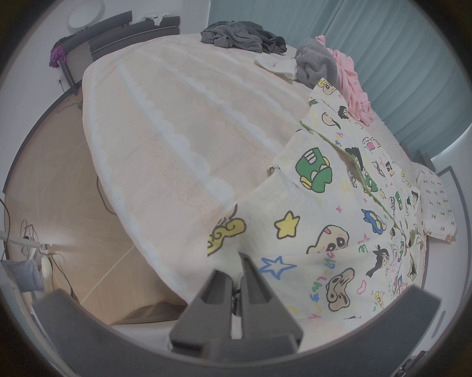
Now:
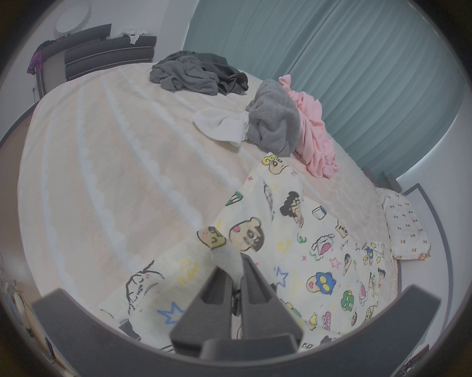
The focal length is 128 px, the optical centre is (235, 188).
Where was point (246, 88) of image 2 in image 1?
[285, 50]
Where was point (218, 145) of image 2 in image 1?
[278, 76]
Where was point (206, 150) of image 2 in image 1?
[270, 77]
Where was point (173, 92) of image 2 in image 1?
[227, 48]
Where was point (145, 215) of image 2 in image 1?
[240, 96]
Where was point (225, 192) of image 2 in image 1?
[290, 98]
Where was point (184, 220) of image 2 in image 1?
[267, 103]
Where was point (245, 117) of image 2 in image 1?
[294, 62]
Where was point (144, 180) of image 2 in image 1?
[232, 82]
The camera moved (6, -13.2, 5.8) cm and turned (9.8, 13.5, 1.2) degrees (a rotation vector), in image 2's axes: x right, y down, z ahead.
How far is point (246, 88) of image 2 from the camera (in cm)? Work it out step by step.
Match in image 1: (285, 50)
Lens distortion: too large to triangulate
Depth by eye ~ 42.9 cm
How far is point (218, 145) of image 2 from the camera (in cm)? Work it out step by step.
Match in image 1: (278, 76)
Lens distortion: too large to triangulate
Depth by eye ~ 21.5 cm
